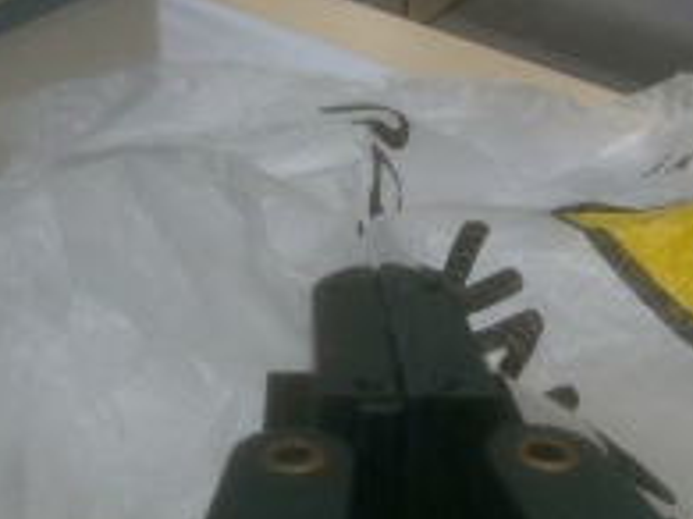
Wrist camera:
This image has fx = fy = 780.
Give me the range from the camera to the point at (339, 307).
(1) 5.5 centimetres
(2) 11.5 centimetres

2

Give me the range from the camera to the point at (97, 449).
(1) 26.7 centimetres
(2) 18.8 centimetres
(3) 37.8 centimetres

1

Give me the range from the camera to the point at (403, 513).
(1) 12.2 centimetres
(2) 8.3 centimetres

2

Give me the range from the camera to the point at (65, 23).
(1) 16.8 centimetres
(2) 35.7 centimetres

2

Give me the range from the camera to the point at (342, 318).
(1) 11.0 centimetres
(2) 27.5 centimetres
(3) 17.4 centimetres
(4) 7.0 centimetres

1

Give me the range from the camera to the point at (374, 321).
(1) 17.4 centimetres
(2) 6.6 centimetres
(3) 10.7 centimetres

3

